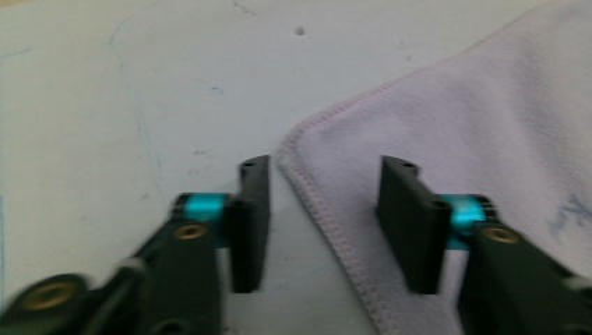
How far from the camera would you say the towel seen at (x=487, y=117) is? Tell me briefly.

Estimated at 134 millimetres.

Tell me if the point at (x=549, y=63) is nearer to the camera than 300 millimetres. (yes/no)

yes

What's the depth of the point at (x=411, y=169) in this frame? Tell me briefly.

Around 86 millimetres.

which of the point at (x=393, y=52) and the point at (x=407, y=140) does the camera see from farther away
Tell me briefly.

That would be the point at (x=393, y=52).

